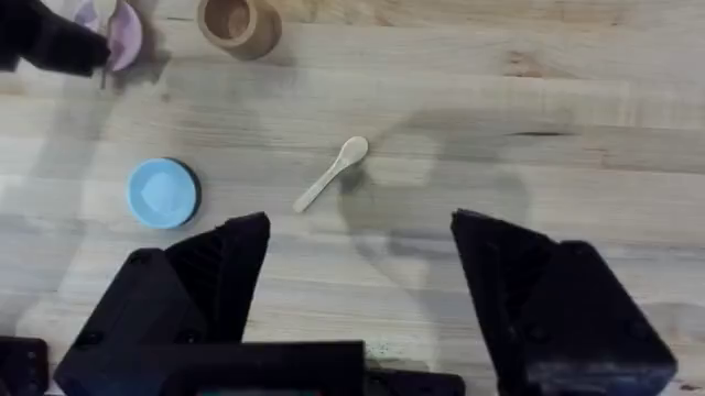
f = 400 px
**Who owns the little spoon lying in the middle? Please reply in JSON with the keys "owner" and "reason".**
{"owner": null, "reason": "The photo can't show who owns it."}

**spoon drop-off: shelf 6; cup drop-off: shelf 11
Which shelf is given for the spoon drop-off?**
Shelf 6

**Let me know the depth of the spot at pixel 647,259. Roughly is fine.**
Approximately 43 centimeters.

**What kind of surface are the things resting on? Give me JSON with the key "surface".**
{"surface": "light wood with visible grain"}

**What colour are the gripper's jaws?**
Black

